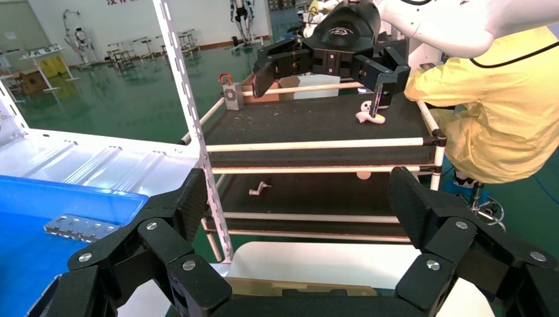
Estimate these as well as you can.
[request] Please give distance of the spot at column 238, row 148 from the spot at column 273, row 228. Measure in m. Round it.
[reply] 0.48 meters
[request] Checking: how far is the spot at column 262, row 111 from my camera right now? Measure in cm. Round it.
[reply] 169 centimeters
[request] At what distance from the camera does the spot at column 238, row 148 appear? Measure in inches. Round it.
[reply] 48 inches
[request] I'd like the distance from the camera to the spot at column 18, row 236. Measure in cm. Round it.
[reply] 48 centimeters
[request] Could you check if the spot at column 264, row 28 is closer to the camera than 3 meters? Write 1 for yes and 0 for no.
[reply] 0
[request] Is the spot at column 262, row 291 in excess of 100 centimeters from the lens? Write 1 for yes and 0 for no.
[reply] 0
